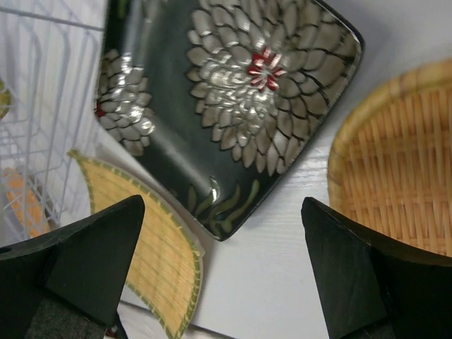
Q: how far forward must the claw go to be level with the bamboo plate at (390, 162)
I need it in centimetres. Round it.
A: 2
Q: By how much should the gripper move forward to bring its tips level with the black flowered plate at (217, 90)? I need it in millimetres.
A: 99
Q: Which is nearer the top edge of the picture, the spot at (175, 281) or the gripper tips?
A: the gripper tips
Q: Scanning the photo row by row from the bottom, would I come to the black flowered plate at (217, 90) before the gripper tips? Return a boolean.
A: false
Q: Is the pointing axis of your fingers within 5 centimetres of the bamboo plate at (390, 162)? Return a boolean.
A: false
